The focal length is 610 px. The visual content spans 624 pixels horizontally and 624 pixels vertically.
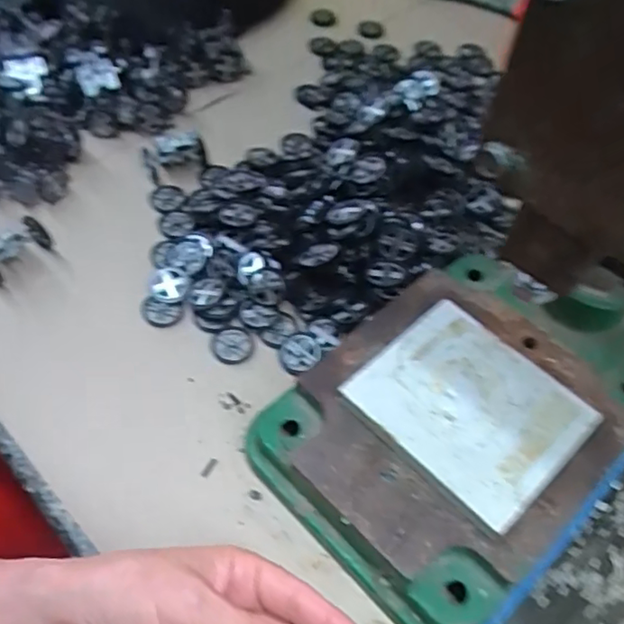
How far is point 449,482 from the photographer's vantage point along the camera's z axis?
0.298 meters

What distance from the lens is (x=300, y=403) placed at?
34.4 cm

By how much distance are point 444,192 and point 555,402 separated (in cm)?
19.0

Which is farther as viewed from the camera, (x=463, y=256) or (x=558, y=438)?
(x=463, y=256)

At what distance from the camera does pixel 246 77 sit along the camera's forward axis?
0.578m

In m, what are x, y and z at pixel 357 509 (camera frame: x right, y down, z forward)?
(0.023, 0.099, 0.298)

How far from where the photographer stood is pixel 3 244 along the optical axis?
0.404 m

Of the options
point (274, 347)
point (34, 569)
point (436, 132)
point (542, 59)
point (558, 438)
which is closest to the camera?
point (542, 59)

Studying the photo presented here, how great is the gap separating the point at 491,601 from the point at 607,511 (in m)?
0.102

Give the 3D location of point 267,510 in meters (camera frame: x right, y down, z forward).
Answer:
(-0.025, 0.112, 0.335)

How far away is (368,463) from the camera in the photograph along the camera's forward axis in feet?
1.028

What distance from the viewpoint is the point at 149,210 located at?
47.0 cm

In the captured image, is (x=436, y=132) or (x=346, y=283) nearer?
(x=346, y=283)

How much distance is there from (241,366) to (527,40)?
266mm

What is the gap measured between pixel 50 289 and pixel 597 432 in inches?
14.11

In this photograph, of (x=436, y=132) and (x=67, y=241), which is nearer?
(x=67, y=241)

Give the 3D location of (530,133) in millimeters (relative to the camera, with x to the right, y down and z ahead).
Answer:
(66, -54, 189)

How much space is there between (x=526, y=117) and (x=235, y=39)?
17.94 inches

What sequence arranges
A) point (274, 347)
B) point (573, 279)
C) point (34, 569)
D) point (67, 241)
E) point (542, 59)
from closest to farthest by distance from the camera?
point (542, 59) → point (573, 279) → point (34, 569) → point (274, 347) → point (67, 241)

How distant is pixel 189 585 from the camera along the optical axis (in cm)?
24.6

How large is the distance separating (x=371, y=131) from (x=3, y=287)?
0.300 meters

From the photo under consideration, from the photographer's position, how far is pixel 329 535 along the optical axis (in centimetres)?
31.3

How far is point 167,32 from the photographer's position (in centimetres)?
54.5
